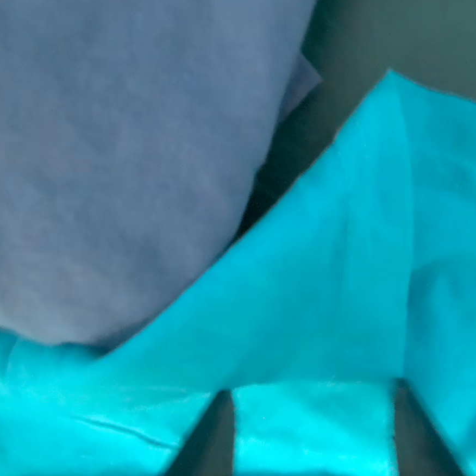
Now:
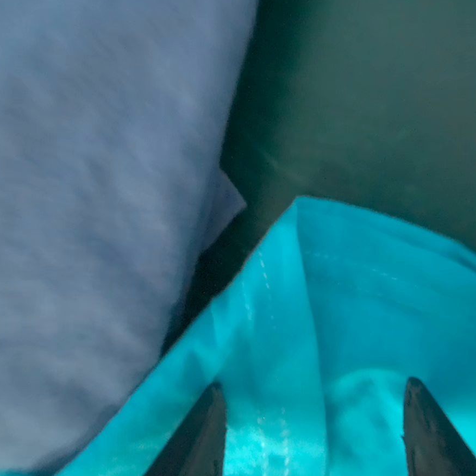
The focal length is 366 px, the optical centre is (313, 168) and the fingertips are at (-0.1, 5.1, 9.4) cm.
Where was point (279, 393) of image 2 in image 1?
[372, 261]
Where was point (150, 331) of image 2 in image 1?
[236, 190]
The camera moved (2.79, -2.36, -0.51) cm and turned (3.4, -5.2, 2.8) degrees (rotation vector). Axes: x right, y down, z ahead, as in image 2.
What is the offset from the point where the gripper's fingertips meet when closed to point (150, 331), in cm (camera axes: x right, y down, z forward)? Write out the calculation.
Same point in image 1: (236, 190)
Lens distortion: small
Without the rotation = (236, 190) rotated by (-3.4, 5.2, -2.8) degrees = (271, 214)
Shift in x = 271 − 150 = 121 px
Pixels from centre = 271 − 313 = -42 px
Depth = (focal length × move right − pixels from centre × move ahead) ÷ shift = (366 × 2.79 − (-42) × (-0.51)) ÷ 121 = (1021.14 − 21.42) ÷ 121 = 999.72 ÷ 121 = 8.3 cm
Right of the camera ≈ -3.7 cm
Down from the camera ≈ 3.4 cm
From the fingertips = (right, down, depth) − fingertips = (-3.7, 3.4, 8.3) − (-0.1, 5.1, 9.4) = (-3.6, -1.7, -1.1) cm
Would closing now pinch that exact spot? no
